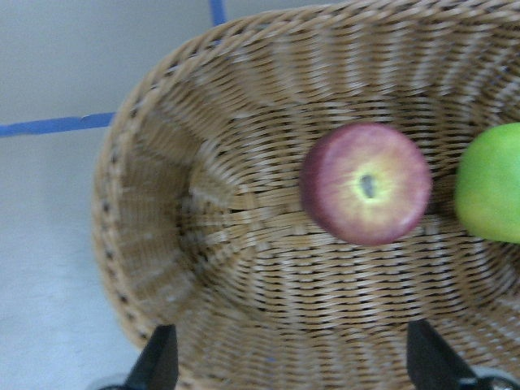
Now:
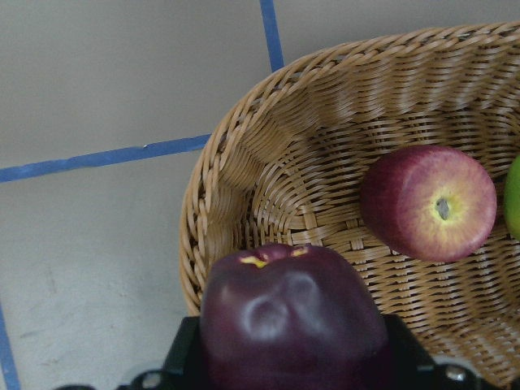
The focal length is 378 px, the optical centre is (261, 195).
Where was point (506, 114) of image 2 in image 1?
[468, 102]
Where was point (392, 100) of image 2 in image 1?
[338, 79]
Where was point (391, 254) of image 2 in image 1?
[336, 243]
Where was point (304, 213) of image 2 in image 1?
[244, 192]
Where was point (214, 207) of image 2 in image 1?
[131, 174]
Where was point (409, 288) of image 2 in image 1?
[355, 279]
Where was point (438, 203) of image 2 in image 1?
[362, 179]
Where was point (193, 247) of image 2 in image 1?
[104, 213]
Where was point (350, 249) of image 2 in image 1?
[292, 233]
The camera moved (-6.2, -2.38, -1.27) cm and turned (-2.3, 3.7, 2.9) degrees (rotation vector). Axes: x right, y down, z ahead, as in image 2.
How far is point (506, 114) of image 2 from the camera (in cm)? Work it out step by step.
Same point in image 1: (468, 102)
Lens distortion: small
Corrected for the turn = (468, 102) rotated by (2.3, -3.7, -2.9) degrees = (434, 79)
Disparity in x = 434 - 506 = -72 px
Pixels from centre = 434 - 261 = 173 px
Depth = (focal length * move right - pixels from centre * move ahead) / disparity = (378 * (-6.2) - 173 * (-1.27)) / (-72) = (-2343.6 - (-219.71)) / (-72) = -2123.89 / (-72) = 29.5 cm
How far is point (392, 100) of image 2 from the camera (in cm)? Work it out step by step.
Same point in image 1: (338, 79)
Lens distortion: small
Corrected for the turn = (338, 79) rotated by (2.3, -3.7, -2.9) degrees = (307, 60)
Disparity in x = 307 - 392 = -85 px
Pixels from centre = 307 - 261 = 46 px
Depth = (focal length * move right - pixels from centre * move ahead) / disparity = (378 * (-6.2) - 46 * (-1.27)) / (-85) = (-2343.6 - (-58.42)) / (-85) = -2285.18 / (-85) = 26.9 cm
